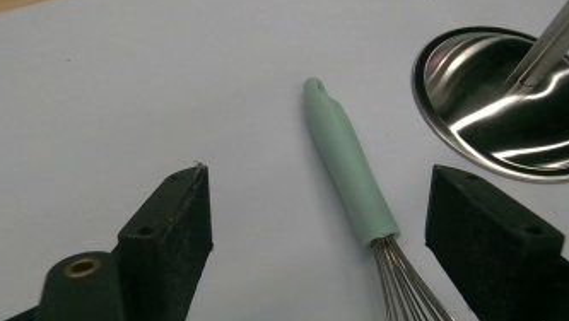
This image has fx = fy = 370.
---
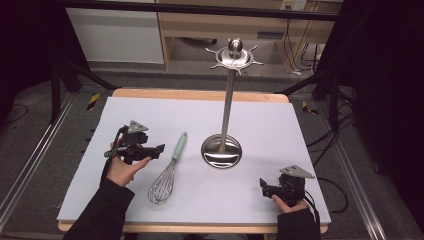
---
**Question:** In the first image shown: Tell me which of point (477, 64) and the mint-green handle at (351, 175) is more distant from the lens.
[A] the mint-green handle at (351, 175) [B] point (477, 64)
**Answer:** B

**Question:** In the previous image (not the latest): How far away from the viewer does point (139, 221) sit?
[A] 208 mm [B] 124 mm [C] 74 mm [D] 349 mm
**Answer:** C

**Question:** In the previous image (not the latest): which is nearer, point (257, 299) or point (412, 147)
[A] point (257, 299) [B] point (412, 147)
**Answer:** A

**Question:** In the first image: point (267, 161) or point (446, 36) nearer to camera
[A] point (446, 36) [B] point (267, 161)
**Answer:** B

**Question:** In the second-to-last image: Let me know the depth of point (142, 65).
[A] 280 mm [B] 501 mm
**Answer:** A

